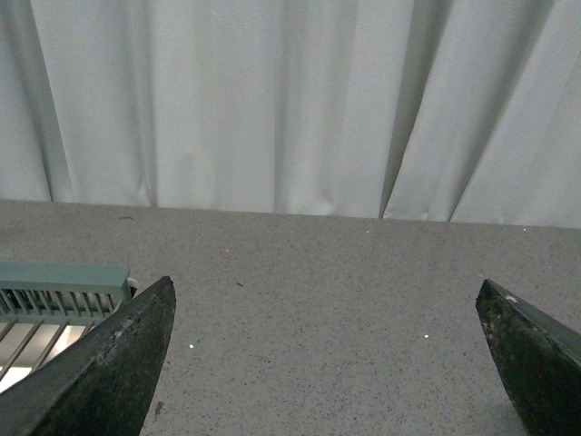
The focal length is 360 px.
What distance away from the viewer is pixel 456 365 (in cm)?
40.5

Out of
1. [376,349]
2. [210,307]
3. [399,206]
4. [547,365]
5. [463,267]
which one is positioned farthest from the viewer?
[399,206]

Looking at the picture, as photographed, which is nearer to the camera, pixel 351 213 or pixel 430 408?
pixel 430 408

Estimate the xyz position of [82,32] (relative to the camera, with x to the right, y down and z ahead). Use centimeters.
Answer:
(-28.5, -26.2, 49.1)

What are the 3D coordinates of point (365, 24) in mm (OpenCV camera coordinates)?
(99, -262, 476)

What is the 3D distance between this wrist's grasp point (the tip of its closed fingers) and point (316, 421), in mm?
296

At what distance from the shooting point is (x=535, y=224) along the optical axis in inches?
26.13

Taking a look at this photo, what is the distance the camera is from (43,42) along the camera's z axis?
0.489 m

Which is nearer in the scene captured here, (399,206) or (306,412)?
(306,412)

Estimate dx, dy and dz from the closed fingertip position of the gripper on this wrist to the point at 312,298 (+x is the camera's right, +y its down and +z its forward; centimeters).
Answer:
(1.9, 8.0, 37.4)

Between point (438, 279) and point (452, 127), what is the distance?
0.235 meters

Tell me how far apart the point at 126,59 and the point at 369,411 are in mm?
552

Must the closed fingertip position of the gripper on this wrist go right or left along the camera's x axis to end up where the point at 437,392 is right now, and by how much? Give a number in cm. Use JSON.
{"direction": "right", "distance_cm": 14.3}

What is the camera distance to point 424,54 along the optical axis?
1.685 ft

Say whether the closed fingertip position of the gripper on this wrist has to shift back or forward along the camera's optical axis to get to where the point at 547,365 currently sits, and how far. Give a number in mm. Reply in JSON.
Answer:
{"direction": "back", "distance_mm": 27}

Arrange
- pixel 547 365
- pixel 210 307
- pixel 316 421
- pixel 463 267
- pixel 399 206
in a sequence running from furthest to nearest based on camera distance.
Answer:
1. pixel 399 206
2. pixel 463 267
3. pixel 210 307
4. pixel 316 421
5. pixel 547 365

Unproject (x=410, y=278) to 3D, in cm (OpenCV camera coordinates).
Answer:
(17.4, 7.9, 52.2)

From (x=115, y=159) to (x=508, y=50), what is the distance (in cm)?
62.0

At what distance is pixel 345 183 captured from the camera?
0.607 metres

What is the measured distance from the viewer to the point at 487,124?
1.863 ft

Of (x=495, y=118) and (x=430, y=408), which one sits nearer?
(x=430, y=408)

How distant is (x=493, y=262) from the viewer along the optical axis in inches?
22.28

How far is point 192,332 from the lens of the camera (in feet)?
1.374

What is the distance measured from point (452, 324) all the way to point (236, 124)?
413 mm

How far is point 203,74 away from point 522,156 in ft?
1.671

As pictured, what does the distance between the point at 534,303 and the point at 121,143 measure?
663mm

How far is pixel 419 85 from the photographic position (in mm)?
534
